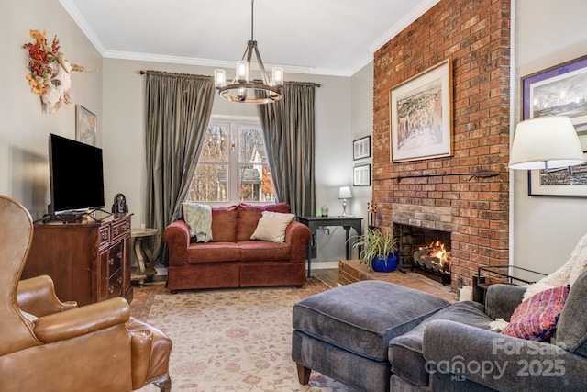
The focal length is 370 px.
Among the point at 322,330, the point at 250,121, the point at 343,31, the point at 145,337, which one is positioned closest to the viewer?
the point at 145,337

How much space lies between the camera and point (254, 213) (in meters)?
4.77

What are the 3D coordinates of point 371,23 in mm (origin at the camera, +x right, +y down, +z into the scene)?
(808, -1799, 3850)

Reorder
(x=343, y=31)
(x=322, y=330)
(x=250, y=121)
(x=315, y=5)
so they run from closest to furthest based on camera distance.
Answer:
1. (x=322, y=330)
2. (x=315, y=5)
3. (x=343, y=31)
4. (x=250, y=121)

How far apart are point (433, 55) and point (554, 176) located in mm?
1652

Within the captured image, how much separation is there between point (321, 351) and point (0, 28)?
9.15 feet

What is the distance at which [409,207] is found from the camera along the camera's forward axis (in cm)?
375

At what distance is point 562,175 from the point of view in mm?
2248

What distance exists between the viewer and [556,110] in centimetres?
230

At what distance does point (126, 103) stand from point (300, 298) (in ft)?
10.9

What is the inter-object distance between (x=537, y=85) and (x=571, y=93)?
0.87 ft

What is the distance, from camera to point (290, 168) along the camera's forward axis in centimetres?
516

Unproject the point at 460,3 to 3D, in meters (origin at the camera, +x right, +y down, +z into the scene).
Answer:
(1.37, -1.58, 3.03)

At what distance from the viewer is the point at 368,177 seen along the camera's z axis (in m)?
4.88

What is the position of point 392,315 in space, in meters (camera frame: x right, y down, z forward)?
(0.50, 0.60, 1.87)

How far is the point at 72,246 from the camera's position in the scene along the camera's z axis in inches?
106

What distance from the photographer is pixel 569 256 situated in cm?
223

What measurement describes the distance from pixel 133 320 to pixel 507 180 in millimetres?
2563

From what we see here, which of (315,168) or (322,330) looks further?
(315,168)

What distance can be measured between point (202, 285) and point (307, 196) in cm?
194

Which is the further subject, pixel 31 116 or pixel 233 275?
pixel 233 275

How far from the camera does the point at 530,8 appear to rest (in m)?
2.50

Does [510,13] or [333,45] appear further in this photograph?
[333,45]
